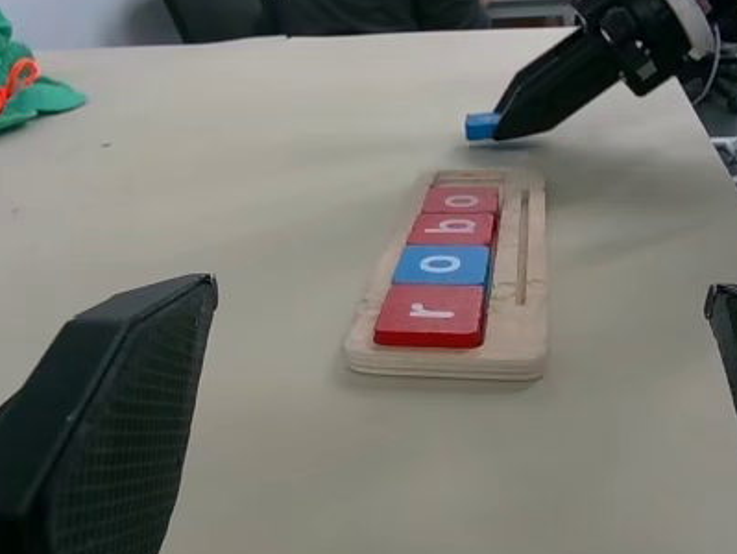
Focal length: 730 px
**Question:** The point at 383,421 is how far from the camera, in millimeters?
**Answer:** 199 mm

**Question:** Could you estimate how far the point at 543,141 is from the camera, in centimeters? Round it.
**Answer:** 39 cm

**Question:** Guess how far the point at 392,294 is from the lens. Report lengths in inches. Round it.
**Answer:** 9 in

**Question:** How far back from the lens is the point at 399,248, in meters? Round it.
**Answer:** 0.28 m

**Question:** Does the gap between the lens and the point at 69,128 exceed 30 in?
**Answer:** no

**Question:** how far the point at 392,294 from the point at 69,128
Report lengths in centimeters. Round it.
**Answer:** 38 cm

